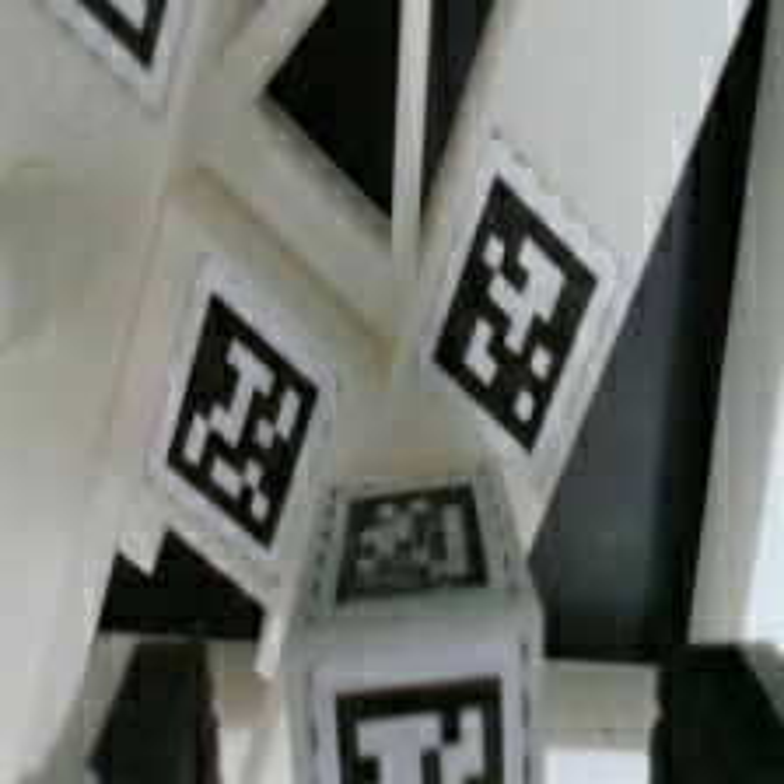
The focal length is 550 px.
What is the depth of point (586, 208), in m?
0.087
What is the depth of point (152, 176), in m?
0.086
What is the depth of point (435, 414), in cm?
9.3
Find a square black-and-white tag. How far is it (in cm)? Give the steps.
Position in the image: (523, 295)
Edge pixels: (443, 281), (593, 339)
Size in the image = √((593 − 443)² + (339 − 281)²) = 161 px
Physical size ≈ 2.5 cm
Distance from the camera = focal length × physical size ÷ size in the image = 550 × 2.5 ÷ 161 = 8.5 cm
